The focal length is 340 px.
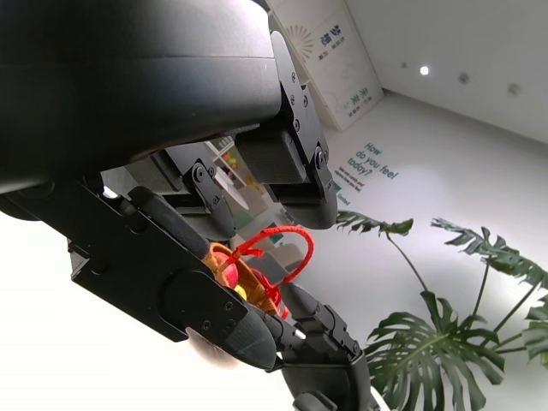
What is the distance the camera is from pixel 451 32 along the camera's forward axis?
256.6 cm

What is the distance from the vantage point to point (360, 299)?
2743mm

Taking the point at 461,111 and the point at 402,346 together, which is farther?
the point at 461,111

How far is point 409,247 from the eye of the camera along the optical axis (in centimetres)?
274.9

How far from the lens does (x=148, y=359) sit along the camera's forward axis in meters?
0.380

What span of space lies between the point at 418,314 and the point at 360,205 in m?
1.187

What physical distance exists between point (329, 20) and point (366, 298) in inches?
108.46

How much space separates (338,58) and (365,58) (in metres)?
0.331

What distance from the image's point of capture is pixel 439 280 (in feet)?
8.073

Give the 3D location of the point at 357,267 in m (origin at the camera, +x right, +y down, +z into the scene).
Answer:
(0.679, 0.536, 2.927)

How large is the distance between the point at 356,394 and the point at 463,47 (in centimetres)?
298.4

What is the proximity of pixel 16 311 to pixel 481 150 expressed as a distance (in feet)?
10.785

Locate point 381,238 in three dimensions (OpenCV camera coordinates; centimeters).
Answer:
(89.5, 28.7, 295.5)

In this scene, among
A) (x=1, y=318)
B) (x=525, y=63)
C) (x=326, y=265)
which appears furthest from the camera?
(x=326, y=265)

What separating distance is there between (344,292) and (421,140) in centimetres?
166.3

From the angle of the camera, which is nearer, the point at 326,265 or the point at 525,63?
the point at 525,63

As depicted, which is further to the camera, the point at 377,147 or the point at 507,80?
the point at 377,147

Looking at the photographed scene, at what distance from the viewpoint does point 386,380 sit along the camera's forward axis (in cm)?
136.5

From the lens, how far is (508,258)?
1.756 meters

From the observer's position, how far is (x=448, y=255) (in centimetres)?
253.1

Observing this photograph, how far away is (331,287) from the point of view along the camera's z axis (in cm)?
295.9

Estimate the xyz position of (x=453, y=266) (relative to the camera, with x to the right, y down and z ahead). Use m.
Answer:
(1.274, 0.447, 2.460)

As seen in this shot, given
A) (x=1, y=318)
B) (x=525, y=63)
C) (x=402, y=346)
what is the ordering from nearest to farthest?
(x=1, y=318), (x=402, y=346), (x=525, y=63)
